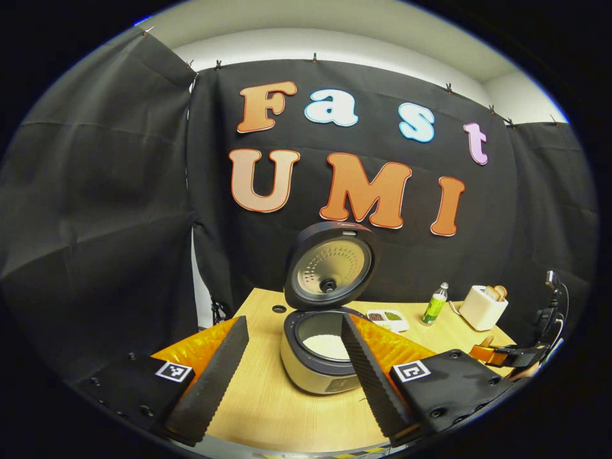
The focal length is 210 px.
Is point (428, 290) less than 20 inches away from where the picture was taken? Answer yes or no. no
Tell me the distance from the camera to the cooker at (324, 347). 17.5 inches
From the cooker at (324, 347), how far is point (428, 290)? 26.8 inches
